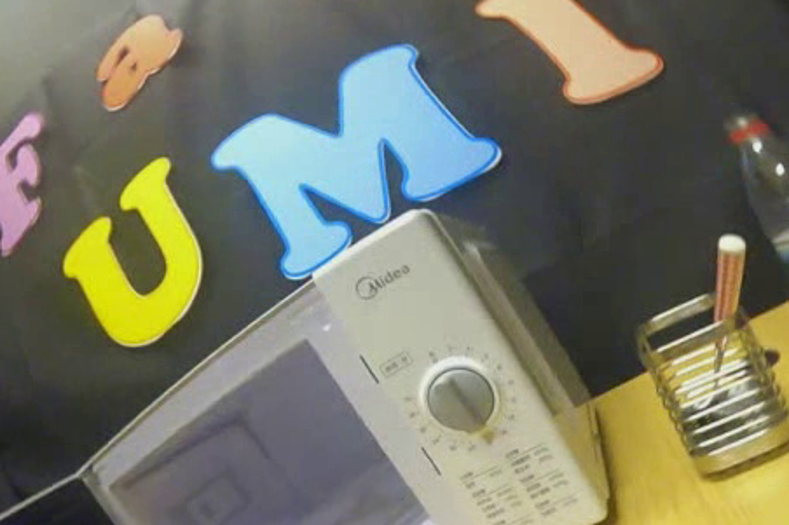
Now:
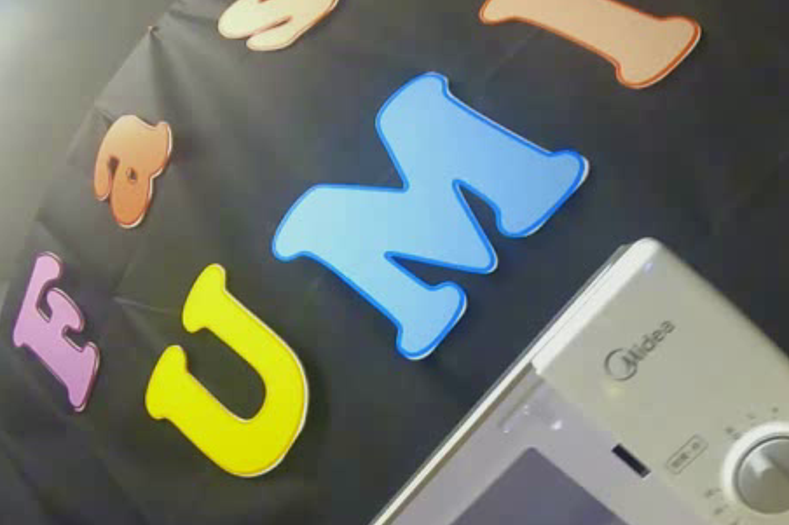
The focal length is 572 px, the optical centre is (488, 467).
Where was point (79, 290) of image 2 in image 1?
[47, 152]
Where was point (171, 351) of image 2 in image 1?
[101, 222]
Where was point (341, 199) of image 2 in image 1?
[283, 130]
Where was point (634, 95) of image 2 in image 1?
[570, 108]
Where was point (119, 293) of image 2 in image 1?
[78, 163]
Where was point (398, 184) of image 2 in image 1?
[335, 130]
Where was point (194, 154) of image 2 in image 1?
[189, 62]
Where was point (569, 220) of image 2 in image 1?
[464, 198]
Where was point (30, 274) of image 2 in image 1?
[13, 128]
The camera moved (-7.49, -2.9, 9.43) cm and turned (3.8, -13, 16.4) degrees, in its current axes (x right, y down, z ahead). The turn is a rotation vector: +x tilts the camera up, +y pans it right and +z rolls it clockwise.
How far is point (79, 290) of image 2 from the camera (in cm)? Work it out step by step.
Match in image 1: (47, 152)
Lens distortion: too large to triangulate
Estimated depth ≈ 84.2 cm
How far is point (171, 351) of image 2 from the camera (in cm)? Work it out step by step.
Match in image 1: (101, 222)
Lens distortion: too large to triangulate
Estimated depth ≈ 80.7 cm
